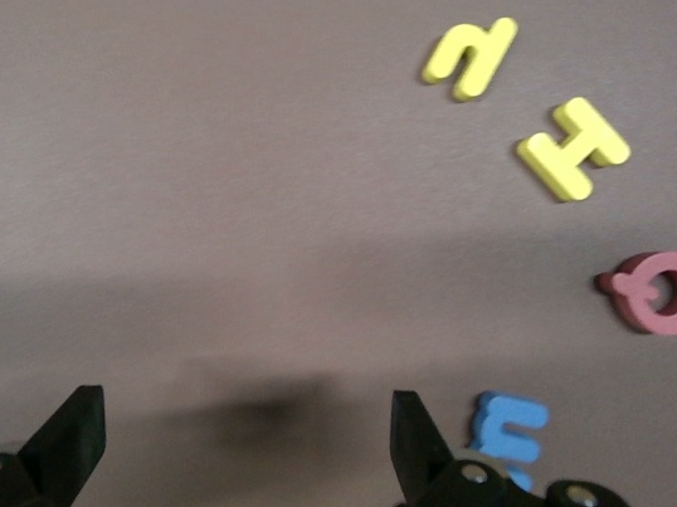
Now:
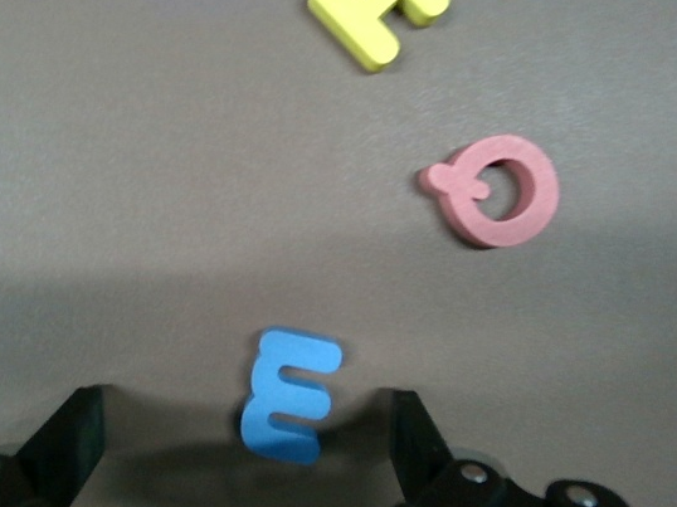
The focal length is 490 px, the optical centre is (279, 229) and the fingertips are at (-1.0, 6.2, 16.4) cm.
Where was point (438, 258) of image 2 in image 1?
[612, 340]
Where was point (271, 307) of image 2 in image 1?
[488, 376]
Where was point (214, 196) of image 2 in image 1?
[442, 291]
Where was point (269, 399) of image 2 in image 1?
[494, 446]
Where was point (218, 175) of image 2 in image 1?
[443, 273]
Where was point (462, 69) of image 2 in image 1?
[633, 200]
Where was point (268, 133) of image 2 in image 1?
[482, 245]
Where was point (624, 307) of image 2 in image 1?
out of view
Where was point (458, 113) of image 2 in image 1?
[629, 232]
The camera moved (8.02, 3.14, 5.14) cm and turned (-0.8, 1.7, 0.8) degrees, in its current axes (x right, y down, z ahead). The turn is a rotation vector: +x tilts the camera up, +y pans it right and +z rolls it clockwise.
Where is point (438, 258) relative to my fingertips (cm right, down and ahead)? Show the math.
Same point in image 1: (612, 340)
Lens distortion: small
Corrected for the turn = (612, 340) rotated by (0.8, -1.7, -0.8) degrees = (592, 326)
Disparity in x = 592 − 438 = 154 px
Pixels from centre = 592 − 279 = 313 px
Depth = (focal length × move right − pixels from centre × move ahead) / disparity = (490 × 8.02 − 313 × 5.14) / 154 = (3929.8 − 1608.82) / 154 = 2320.98 / 154 = 15.1 cm
Right of the camera = (x − centre x) × depth / focal length = (438 − 279) × 15.1 / 490 = 4.9 cm
Down from the camera = (y − centre y) × depth / focal length = (258 − 229) × 15.1 / 490 = 0.9 cm
From the fingertips = (right, down, depth) − fingertips = (4.9, 0.9, 15.1) − (-1.0, 6.2, 16.4) = (5.9, -5.3, -1.3) cm
Would the fingertips close on that exact spot? no
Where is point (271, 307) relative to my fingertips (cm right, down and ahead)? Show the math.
Same point in image 1: (488, 376)
Lens distortion: small
Corrected for the turn = (488, 376) rotated by (0.8, -1.7, -0.8) degrees = (472, 364)
Disparity in x = 472 − 271 = 201 px
Pixels from centre = 472 − 279 = 193 px
Depth = (focal length × move right − pixels from centre × move ahead) / disparity = (490 × 8.02 − 193 × 5.14) / 201 = (3929.8 − 992.02) / 201 = 2937.78 / 201 = 14.6 cm
Right of the camera = (x − centre x) × depth / focal length = (271 − 279) × 14.6 / 490 = -0.2 cm
Down from the camera = (y − centre y) × depth / focal length = (307 − 229) × 14.6 / 490 = 2.3 cm
From the fingertips = (right, down, depth) − fingertips = (-0.2, 2.3, 14.6) − (-1.0, 6.2, 16.4) = (0.8, -3.9, -1.8) cm
Would the fingertips close on that exact spot? no
